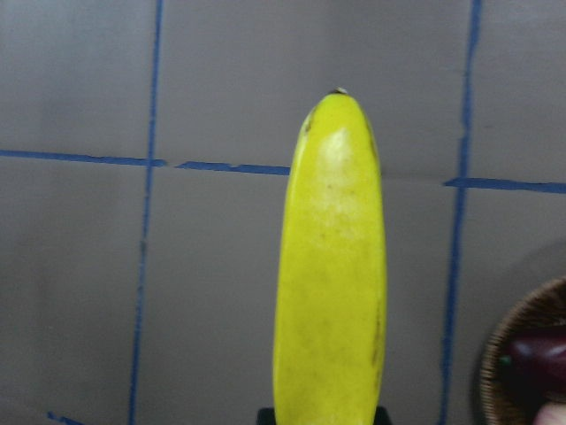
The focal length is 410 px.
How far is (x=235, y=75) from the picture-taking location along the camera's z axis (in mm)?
520

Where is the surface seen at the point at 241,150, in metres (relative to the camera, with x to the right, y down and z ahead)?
(-0.053, -0.077, 0.515)

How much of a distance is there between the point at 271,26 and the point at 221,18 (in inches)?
2.87

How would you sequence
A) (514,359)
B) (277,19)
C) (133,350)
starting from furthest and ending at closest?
(133,350)
(277,19)
(514,359)

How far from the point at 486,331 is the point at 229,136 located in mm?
366

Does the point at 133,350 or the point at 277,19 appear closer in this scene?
the point at 277,19

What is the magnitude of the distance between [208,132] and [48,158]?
0.289 m

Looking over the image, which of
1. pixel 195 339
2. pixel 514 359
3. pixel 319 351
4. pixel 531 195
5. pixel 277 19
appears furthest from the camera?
pixel 195 339

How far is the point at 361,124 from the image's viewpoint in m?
0.140

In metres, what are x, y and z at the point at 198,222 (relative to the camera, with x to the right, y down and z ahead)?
(-0.112, 0.015, 0.537)

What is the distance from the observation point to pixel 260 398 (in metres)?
0.502

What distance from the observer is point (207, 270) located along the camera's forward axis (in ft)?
1.743

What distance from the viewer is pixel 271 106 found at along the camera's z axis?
1.645 feet

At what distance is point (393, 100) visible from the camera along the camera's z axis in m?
0.449

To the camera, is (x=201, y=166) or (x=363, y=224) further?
(x=201, y=166)

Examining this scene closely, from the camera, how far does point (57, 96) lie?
631 millimetres

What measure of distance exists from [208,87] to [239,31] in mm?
80

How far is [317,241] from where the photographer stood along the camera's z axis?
128mm

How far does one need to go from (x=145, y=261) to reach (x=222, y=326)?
144 mm

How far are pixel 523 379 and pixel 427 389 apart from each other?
4.14 inches

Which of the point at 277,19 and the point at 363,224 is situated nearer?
the point at 363,224

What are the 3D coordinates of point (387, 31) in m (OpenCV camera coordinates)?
(0.115, -0.199, 0.452)

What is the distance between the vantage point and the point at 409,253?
0.441 m
